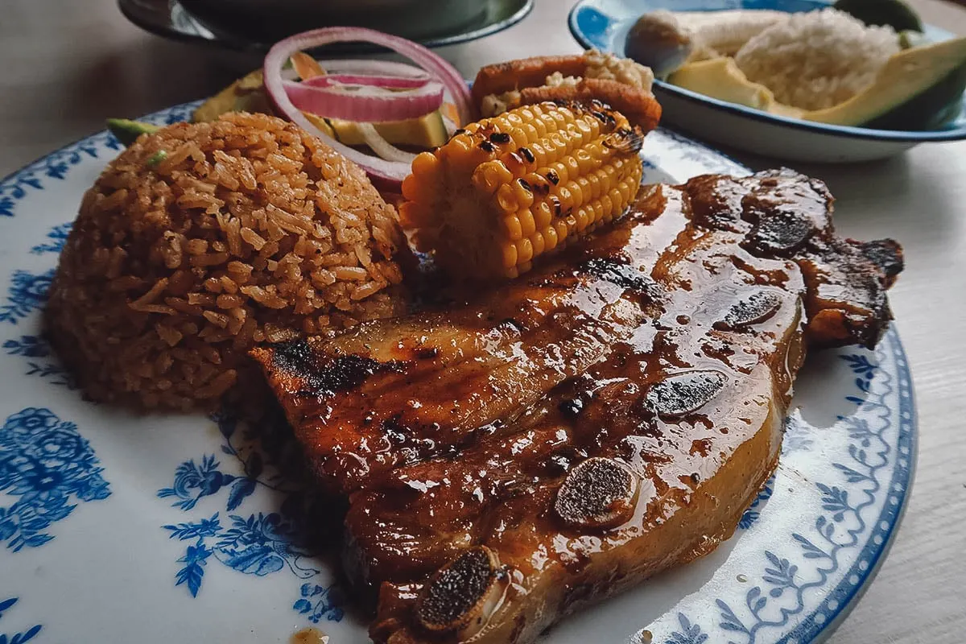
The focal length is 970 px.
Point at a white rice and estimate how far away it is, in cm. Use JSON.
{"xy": [817, 57], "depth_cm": 44.1}
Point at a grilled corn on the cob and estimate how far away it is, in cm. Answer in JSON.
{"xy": [522, 187], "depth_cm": 26.5}
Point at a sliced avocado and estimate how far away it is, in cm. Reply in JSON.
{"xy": [390, 130], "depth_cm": 33.8}
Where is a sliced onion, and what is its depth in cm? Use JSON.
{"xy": [365, 35], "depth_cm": 35.6}
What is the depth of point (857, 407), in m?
0.256
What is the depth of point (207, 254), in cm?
25.9
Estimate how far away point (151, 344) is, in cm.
25.9
